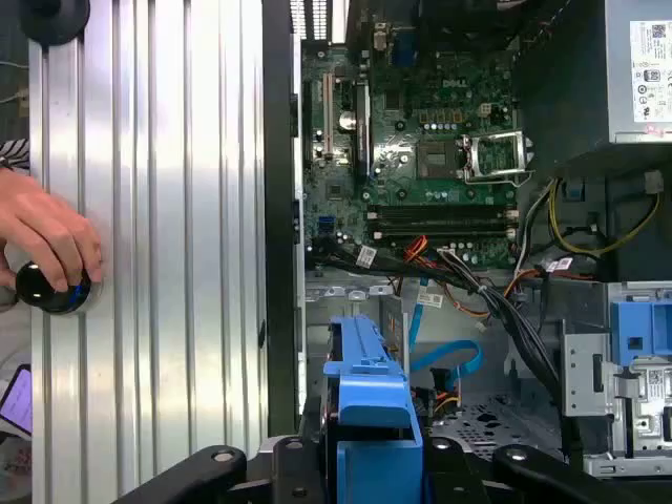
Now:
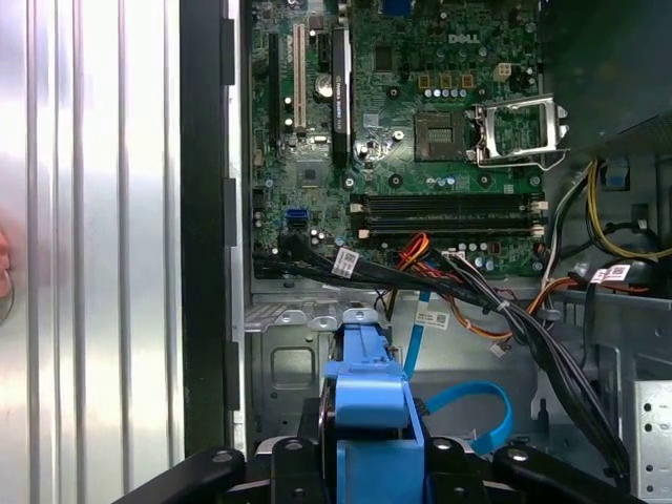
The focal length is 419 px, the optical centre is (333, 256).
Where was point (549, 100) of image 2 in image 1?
[519, 133]
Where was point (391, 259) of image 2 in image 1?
[398, 254]
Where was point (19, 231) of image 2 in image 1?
[107, 231]
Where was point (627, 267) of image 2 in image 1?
[570, 259]
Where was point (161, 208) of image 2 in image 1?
[217, 215]
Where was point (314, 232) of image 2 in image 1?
[339, 234]
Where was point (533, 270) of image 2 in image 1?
[509, 263]
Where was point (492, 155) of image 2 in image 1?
[477, 175]
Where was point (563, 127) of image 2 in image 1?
[529, 154]
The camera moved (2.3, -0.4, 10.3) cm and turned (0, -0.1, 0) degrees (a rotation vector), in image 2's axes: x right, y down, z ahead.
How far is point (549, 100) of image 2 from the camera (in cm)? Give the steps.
Same point in image 1: (519, 133)
Lens distortion: small
Without the rotation = (519, 133) rotated by (0, 0.1, 0) degrees = (520, 133)
Disparity in y = 133 - 100 = 33 px
Pixels from centre = 133 - 256 = -123 px
Depth = (focal length * move down - pixels from centre * move ahead) / disparity = (419 * (-0.4) - (-123) * 10.3) / 33 = (-167.6 - (-1266.9)) / 33 = 1099.3 / 33 = 33.3 cm
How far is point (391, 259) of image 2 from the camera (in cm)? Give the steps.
Same point in image 1: (398, 254)
Lens distortion: small
Without the rotation = (398, 254) rotated by (0, 0.1, 0) degrees = (399, 254)
Disparity in x = 399 - 391 = 8 px, too small to triangulate
Estimated depth ~ 34.4 cm
